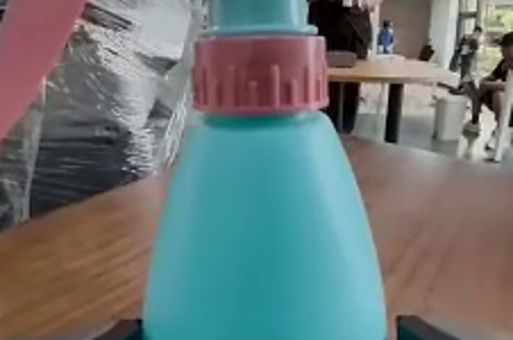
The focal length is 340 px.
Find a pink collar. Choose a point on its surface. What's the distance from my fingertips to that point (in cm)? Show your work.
Where the fingertips would meet: at (296, 312), depth ≈ 11.0 cm
Pink collar: at (259, 73), depth ≈ 6.6 cm
Ahead = object depth − fingertip depth = 6.6 − 11.0 = -4.4 cm
Right of the fingertips ≈ -1.1 cm
Down from the fingertips ≈ -7.0 cm
Total distance = √(ahead² + right² + down²) = √((-4.4)² + (-1.1)² + (-7.0)²) = 8.3 cm
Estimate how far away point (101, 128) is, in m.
0.446
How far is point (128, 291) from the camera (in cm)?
19.8
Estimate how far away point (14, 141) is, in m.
0.321
